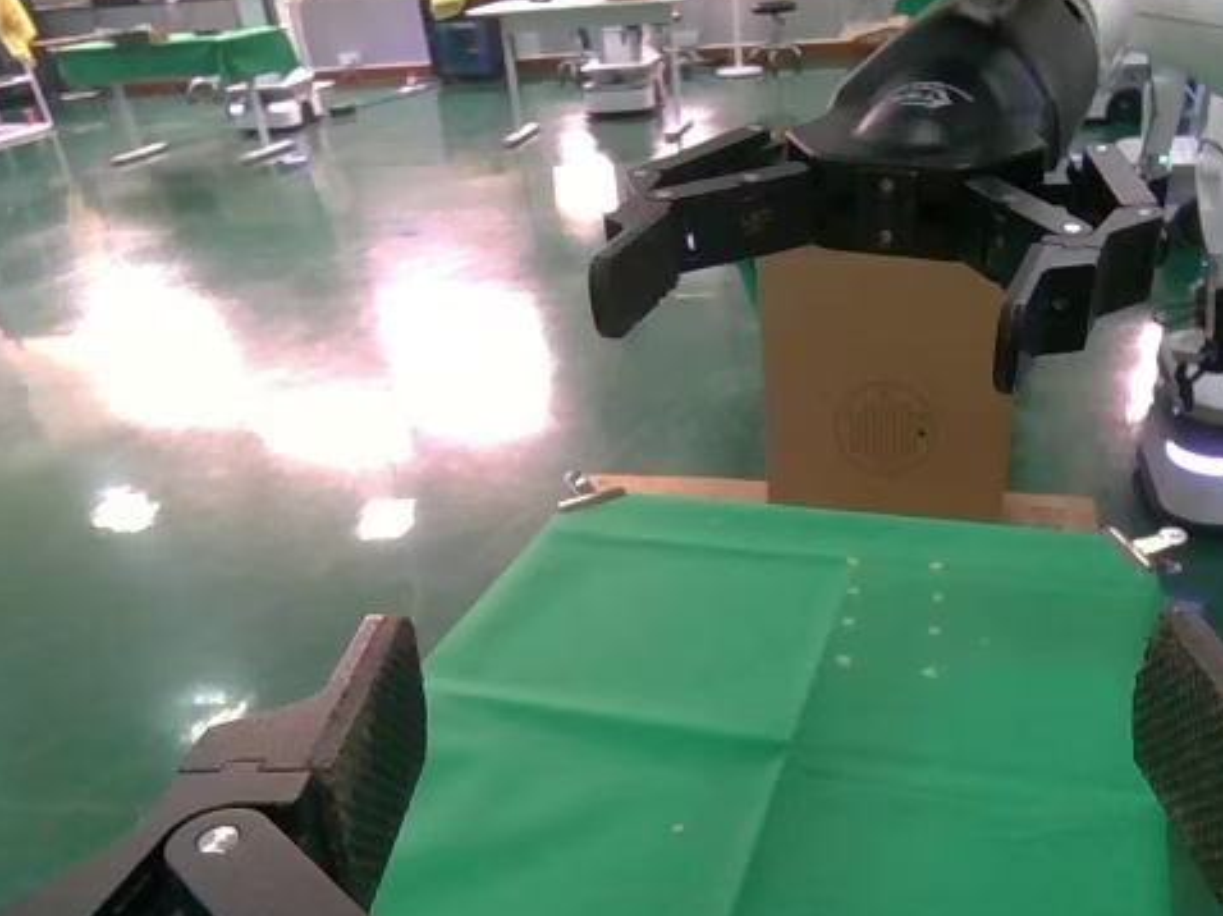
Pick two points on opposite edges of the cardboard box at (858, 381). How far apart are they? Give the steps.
True size ≈ 39.7 cm
Opposite edges: (765, 374), (997, 392)
Size in pixels = √((997 − 765)² + (392 − 374)²) = 233 px
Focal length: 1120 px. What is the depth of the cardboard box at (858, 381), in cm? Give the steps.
Depth = focal length × true size ÷ size in pixels = 1120 × 39.7 ÷ 233 = 190.8 cm
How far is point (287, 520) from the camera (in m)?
2.930
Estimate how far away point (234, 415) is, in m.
3.467
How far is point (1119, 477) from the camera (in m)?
2.759
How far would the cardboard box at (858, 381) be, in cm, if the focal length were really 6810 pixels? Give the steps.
Depth = focal length × true size ÷ size in pixels = 6810 × 39.7 ÷ 233 = 1160.3 cm
